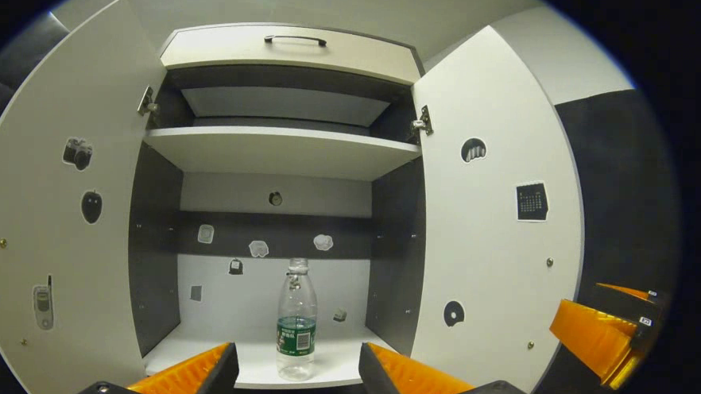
[request] Which is closer to the camera if you compare the surface at (468, 87) and the surface at (178, 326)? Answer in JSON.
[reply] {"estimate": "surface at (468, 87)"}
[request] How far apart are the surface at (238, 188) and the surface at (317, 267) in real space, point to point (centimetres)? Answer in JSON.
[reply] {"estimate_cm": 29.1}
[request] Tell me the distance from the viewpoint to the surface at (314, 178). [centimetres] Answer in JSON.
[reply] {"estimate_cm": 63.0}
[request] How far is the surface at (238, 188) from me, looking through this camera (centimetres)? Answer in JSON.
[reply] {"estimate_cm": 56.9}
[request] Please tell me the depth of the surface at (323, 317) as seen from the camera. [centimetres] Answer in JSON.
[reply] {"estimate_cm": 55.0}
[request] How far back from the lens is the surface at (317, 267) (centimetres)? Answer in JSON.
[reply] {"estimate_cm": 57.7}
[request] How far does the surface at (124, 152) lie from the point of view of this shot (centimetres)? Answer in JSON.
[reply] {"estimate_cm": 23.6}
